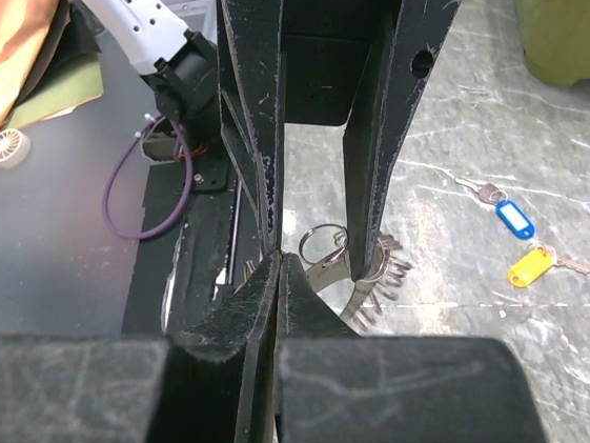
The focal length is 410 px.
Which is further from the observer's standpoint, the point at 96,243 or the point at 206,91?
the point at 96,243

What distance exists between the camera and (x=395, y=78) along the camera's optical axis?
5.48 inches

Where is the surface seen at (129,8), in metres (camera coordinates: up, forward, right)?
(0.207, 0.395, -0.161)

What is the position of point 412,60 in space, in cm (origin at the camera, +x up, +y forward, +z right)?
(5.5, 13.9, 4.0)

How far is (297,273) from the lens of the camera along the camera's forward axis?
12.0cm

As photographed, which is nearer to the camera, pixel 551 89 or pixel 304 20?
pixel 304 20

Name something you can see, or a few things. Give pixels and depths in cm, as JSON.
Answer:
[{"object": "yellow-tagged key", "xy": [532, 265], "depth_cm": 42.0}, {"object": "blue-tagged key", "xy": [511, 218], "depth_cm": 44.4}, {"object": "counter", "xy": [456, 129], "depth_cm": 50.9}]

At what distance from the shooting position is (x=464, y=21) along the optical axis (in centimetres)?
58.3

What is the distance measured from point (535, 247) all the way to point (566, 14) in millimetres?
246

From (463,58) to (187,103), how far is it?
0.373m

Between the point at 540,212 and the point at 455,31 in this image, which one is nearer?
the point at 540,212

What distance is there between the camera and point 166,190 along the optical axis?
54.3cm

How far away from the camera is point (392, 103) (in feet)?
0.468

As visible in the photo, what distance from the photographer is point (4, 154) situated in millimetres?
613

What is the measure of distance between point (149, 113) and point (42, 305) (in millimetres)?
302

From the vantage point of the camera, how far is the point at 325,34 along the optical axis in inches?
6.14

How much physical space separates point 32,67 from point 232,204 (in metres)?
0.482

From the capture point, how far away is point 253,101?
0.138 m
